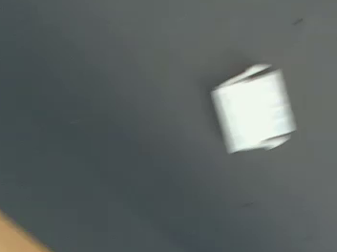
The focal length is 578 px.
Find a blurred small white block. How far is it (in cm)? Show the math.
Pixel: (252, 110)
Endpoints: (243, 73), (265, 148)
Apparent span = sqrt((265 - 243)^2 + (148 - 73)^2) = 78 px
Actual span ≈ 3.0 cm
Depth = focal length * actual span / apparent span = 578 * 3.0 / 78 = 22.2 cm
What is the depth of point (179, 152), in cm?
23.3
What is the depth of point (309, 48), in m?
0.221
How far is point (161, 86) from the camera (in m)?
0.225
